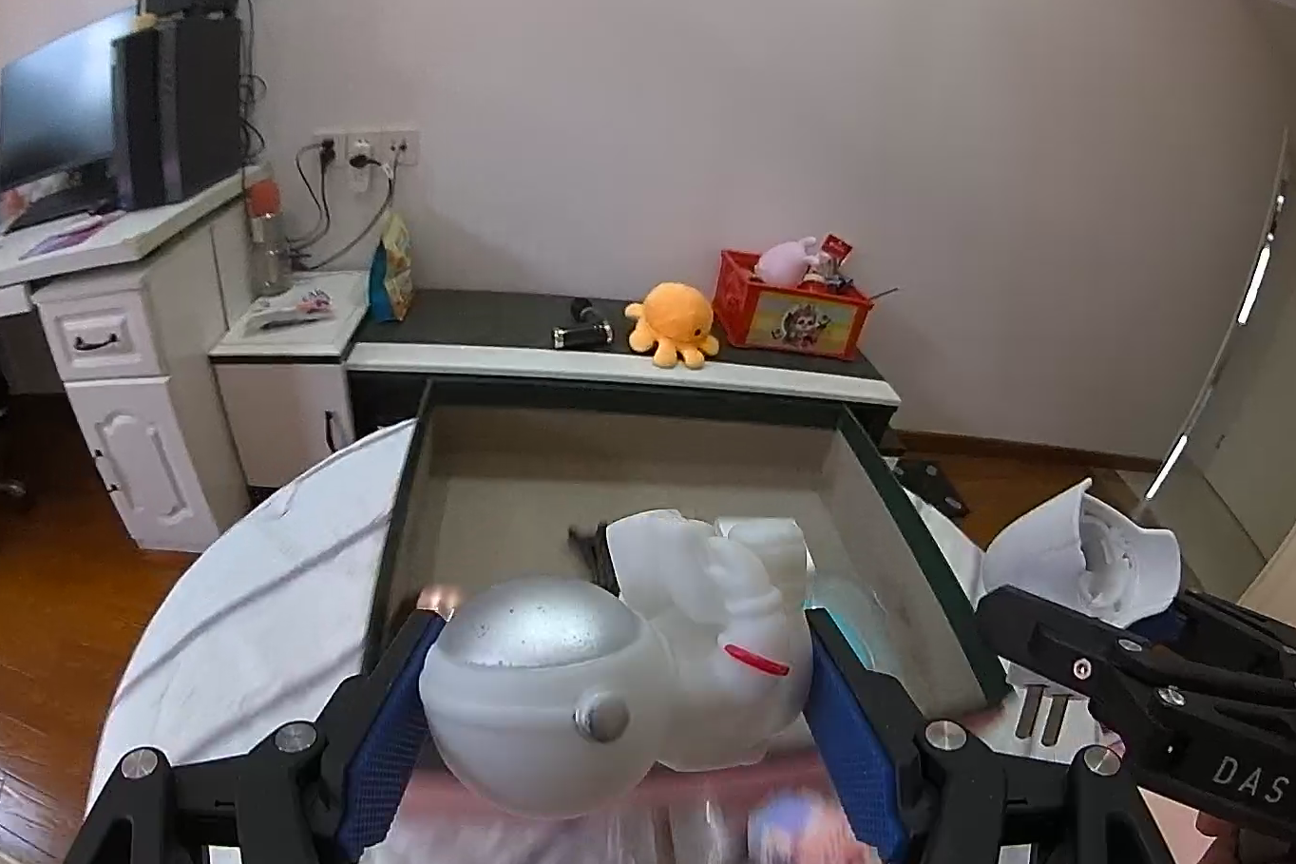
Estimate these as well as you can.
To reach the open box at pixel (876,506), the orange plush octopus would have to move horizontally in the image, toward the right.
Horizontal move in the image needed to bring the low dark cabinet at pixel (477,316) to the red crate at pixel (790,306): right.
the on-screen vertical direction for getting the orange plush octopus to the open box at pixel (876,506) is down
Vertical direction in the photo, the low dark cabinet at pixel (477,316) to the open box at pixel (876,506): down.
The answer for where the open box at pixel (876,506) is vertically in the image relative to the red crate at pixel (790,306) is down.
